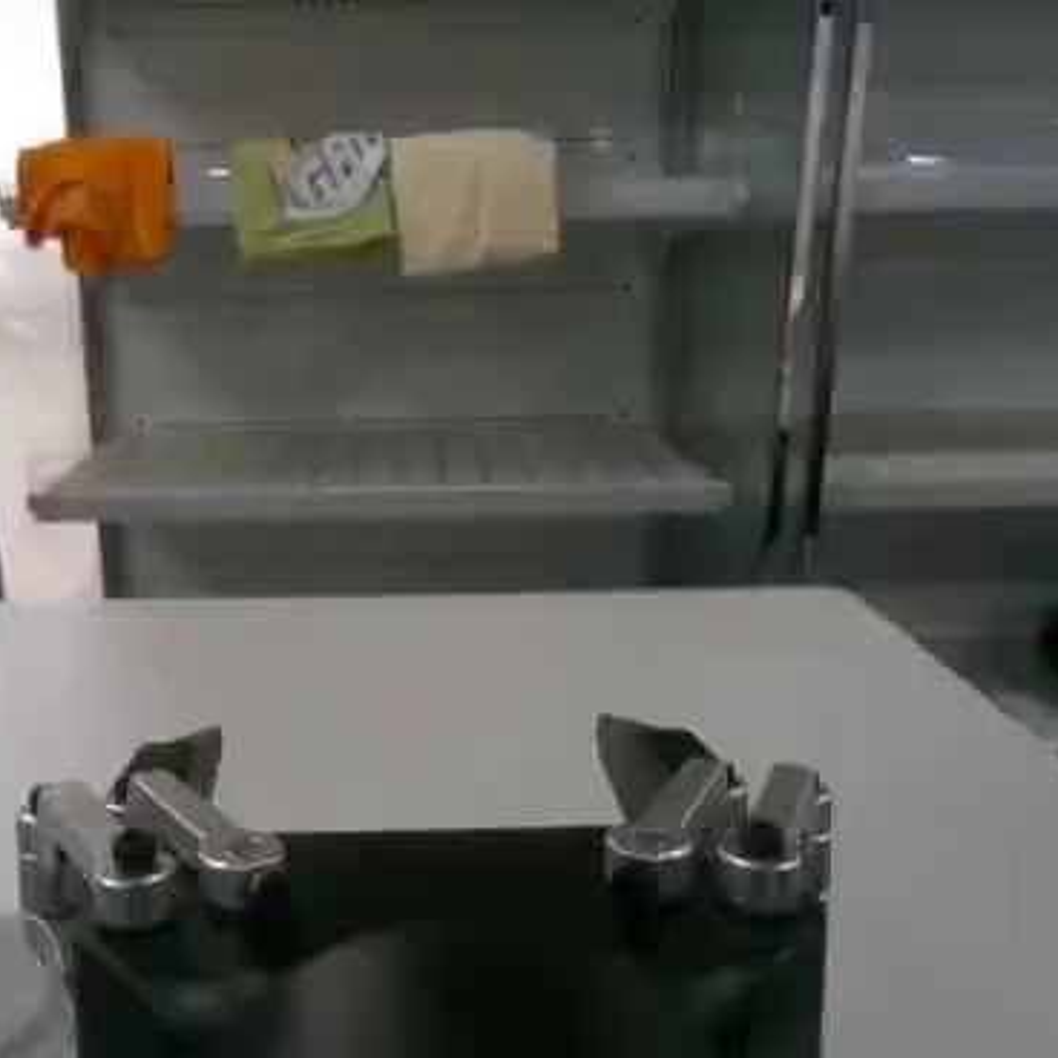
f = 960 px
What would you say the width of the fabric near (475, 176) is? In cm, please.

18.5

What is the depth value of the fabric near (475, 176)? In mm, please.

1107

